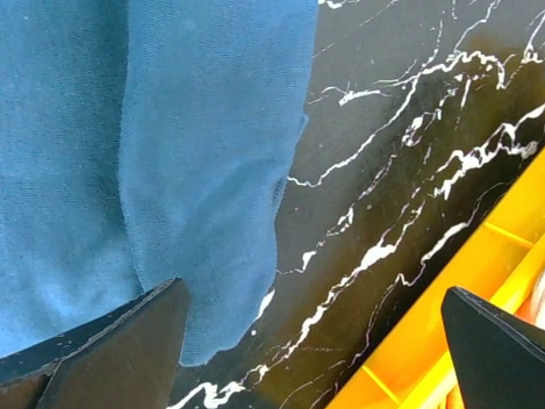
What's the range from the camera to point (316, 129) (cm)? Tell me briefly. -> Point (316, 129) has a depth from the camera of 23.6 cm.
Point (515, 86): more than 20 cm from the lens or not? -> yes
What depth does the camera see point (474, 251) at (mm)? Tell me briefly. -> Point (474, 251) is at a depth of 288 mm.
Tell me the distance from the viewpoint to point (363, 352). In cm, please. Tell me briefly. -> The camera is separated from point (363, 352) by 30.3 cm.
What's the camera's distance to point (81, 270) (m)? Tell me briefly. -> Looking through the camera, point (81, 270) is about 0.169 m away.
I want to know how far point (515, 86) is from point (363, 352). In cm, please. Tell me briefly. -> The distance from point (515, 86) to point (363, 352) is 21.4 cm.
